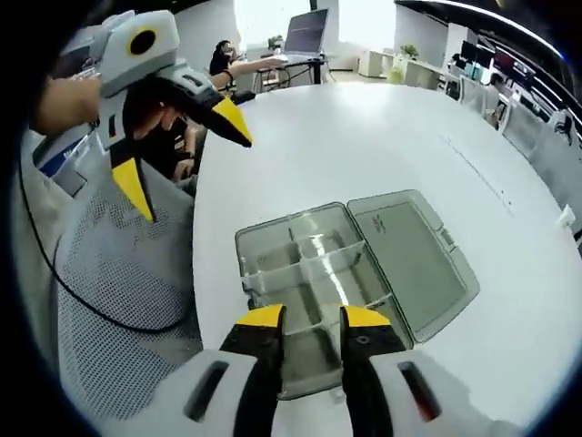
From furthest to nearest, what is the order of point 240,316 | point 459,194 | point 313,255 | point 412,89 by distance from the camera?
1. point 412,89
2. point 459,194
3. point 313,255
4. point 240,316

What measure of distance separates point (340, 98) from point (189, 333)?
2.173ft

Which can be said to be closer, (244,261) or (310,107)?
(244,261)

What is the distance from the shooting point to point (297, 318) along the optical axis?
0.570 feet

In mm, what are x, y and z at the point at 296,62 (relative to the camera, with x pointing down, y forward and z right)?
(-654, 584, -32)

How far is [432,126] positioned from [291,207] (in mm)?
476

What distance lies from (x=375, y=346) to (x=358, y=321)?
0.021 m

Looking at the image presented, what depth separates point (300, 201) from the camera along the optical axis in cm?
26.0

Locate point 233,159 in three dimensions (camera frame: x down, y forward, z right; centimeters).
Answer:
(-11.8, 33.3, -13.3)

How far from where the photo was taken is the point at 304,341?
15.9 centimetres

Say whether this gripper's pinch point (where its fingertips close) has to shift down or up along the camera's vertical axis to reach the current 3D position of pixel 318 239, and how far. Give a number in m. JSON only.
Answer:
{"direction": "up", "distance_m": 0.035}

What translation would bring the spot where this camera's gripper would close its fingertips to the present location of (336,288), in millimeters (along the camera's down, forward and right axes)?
(12, 61, 22)

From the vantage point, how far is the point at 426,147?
332 mm

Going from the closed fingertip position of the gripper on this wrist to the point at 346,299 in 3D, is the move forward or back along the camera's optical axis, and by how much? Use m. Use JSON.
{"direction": "forward", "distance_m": 0.054}

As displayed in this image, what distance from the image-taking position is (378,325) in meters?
0.081

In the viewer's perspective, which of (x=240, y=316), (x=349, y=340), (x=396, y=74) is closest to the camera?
(x=349, y=340)

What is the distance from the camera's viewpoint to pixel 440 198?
0.824 feet

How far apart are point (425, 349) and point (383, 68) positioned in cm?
484.8

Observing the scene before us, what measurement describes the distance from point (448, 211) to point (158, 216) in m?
0.441

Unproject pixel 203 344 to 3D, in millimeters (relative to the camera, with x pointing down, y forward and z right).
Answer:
(134, 159, -111)

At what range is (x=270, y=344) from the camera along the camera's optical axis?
0.070 meters

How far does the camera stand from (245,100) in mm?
553

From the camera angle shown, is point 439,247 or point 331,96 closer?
point 439,247

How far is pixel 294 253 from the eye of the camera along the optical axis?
21.6cm

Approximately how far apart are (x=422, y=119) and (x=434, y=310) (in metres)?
0.527

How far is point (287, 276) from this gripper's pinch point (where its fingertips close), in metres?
0.049

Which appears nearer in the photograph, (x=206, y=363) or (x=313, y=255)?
(x=206, y=363)
